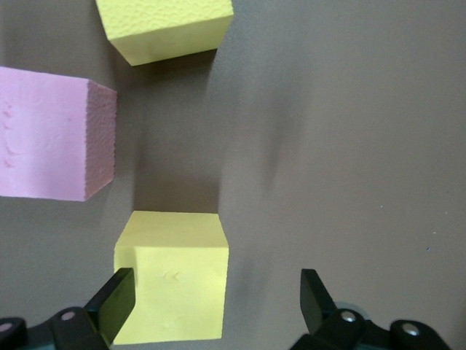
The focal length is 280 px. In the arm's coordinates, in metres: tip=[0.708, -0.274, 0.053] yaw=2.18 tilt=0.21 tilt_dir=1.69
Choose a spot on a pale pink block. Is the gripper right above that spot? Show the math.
Pale pink block: at (54, 135)
Where the gripper would land: (217, 284)
Offset right in the picture ≈ -0.076 m
Offset up in the picture ≈ 0.088 m
Picture right, in the arm's axes = (cos(yaw), sin(yaw)) = (cos(2.18), sin(2.18)) = (-0.572, 0.820)
Picture up, in the arm's axes = (-sin(yaw), cos(yaw)) = (-0.820, -0.572)
Move = offset right × picture right + offset up × picture up = -0.076 × (-0.572, 0.820) + 0.088 × (-0.820, -0.572) = (-0.029, -0.113) m
Goal = tip + move = (0.708, -0.274) + (-0.029, -0.113) = (0.679, -0.387) m
Distance to move = √((-0.029)² + (-0.113)²) = 0.117 m
Lined up (within 0.02 m)? 0.117 ≥ 0.02, so no
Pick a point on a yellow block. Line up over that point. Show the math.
Yellow block: at (171, 281)
Where the gripper would land: (217, 284)
Offset right in the picture ≈ -0.026 m
Offset up in the picture ≈ 0.006 m
Picture right, in the arm's axes = (cos(yaw), sin(yaw)) = (cos(2.18), sin(2.18)) = (-0.572, 0.820)
Picture up, in the arm's axes = (-sin(yaw), cos(yaw)) = (-0.820, -0.572)
Move = offset right × picture right + offset up × picture up = -0.026 × (-0.572, 0.820) + 0.006 × (-0.820, -0.572) = (0.010, -0.025) m
Goal = tip + move = (0.708, -0.274) + (0.010, -0.025) = (0.718, -0.299) m
Distance to move = √(0.010² + (-0.025)²) = 0.027 m
Lined up already (within 0.02 m)? 0.027 ≥ 0.02, so no
